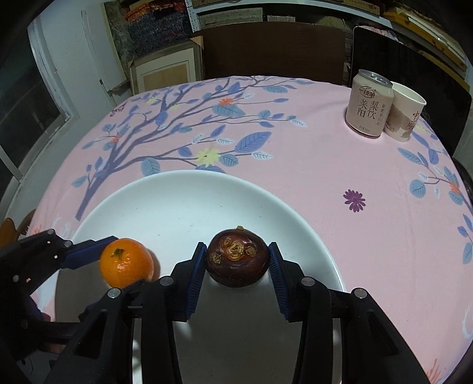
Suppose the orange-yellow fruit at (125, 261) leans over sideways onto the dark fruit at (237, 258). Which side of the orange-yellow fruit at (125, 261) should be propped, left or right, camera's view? right
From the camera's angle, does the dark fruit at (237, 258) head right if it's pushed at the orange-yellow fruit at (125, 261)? no
